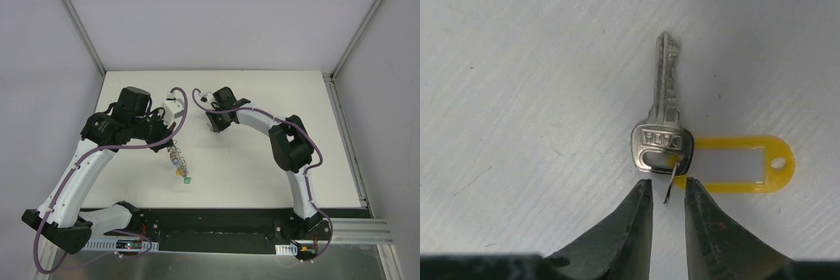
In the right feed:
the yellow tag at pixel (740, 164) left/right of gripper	right
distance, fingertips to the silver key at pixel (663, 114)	0.028 meters
